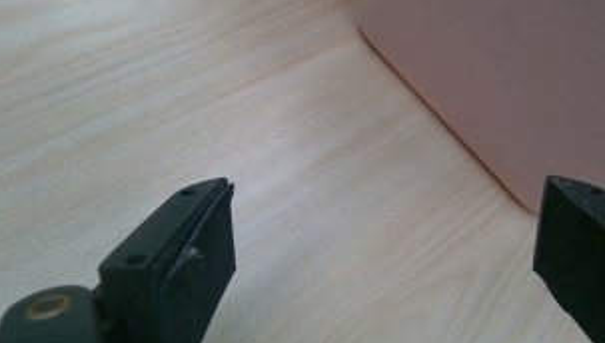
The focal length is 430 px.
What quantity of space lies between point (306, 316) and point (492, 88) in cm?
12.8

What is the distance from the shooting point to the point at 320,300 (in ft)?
0.55

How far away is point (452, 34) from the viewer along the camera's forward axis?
0.19 metres

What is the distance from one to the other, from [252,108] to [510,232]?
0.454ft

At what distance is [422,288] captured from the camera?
0.18 m

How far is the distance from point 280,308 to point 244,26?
0.14 metres

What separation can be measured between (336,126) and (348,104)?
0.62 inches

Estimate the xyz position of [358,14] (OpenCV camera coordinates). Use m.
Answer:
(0.032, -0.090, 0.247)

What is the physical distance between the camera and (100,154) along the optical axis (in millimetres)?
174

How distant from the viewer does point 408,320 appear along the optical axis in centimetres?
17.3

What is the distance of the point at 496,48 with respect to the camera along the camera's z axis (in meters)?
0.18

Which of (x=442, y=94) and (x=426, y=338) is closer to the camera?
(x=426, y=338)

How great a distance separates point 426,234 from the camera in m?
0.19

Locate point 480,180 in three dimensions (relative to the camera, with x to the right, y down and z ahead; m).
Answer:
(0.092, 0.005, 0.215)

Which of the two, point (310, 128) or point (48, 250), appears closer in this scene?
point (48, 250)

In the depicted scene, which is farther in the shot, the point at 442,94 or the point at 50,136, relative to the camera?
the point at 442,94

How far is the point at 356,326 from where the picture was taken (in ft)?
0.55
